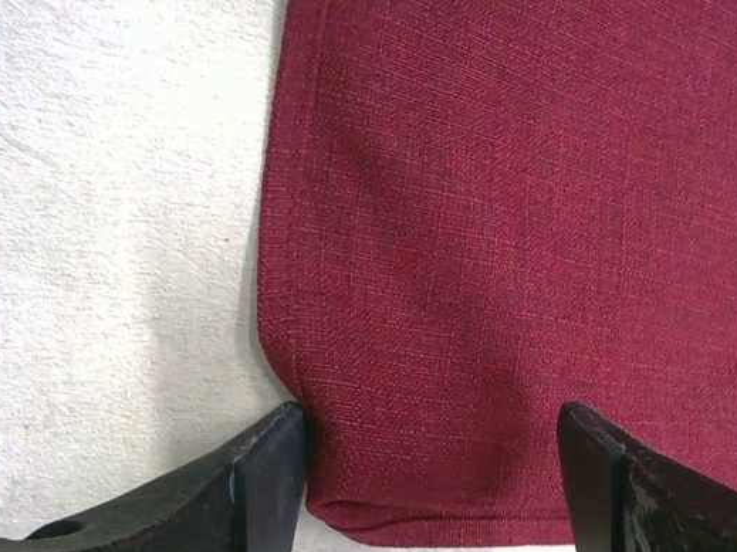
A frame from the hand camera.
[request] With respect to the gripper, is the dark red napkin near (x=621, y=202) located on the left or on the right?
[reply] Right.
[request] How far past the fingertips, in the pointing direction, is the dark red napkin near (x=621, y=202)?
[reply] 6.5 cm.
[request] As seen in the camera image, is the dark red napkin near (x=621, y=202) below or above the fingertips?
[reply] Above.
